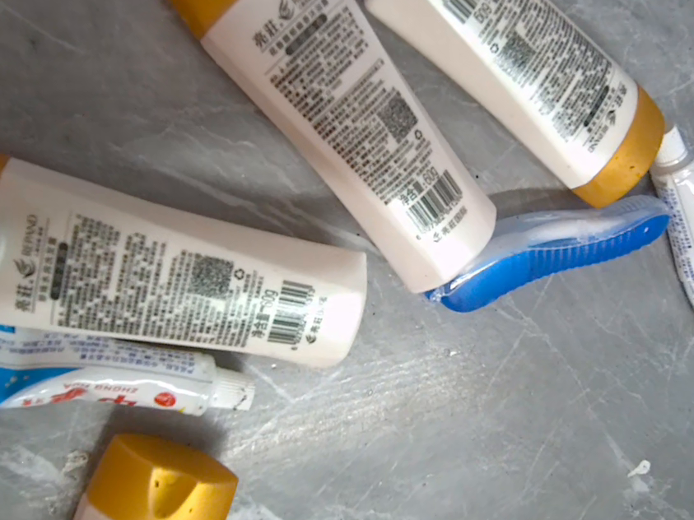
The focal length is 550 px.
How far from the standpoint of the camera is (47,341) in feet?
0.51

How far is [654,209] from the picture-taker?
21.8 centimetres

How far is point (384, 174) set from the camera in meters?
0.17

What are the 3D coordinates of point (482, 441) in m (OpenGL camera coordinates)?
(0.057, -0.071, -0.229)

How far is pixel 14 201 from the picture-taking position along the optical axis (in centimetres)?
13.8

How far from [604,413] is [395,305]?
121mm

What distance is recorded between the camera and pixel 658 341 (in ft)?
0.83

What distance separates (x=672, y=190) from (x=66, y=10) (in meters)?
0.22

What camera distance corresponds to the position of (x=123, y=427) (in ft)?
0.59

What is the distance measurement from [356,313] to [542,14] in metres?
0.10

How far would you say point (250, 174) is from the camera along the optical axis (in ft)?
0.59

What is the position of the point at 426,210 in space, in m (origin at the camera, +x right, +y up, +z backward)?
(0.025, 0.014, -0.170)

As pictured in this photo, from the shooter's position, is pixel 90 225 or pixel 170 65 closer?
pixel 90 225

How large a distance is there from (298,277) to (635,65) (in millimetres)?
163

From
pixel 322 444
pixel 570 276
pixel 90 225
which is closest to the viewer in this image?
pixel 90 225

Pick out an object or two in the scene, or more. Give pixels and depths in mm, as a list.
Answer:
- toothbrush [549, 248]: 202 mm
- toothpaste tube [54, 372]: 153 mm

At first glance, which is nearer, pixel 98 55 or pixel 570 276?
pixel 98 55

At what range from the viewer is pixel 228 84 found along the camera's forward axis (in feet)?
0.56
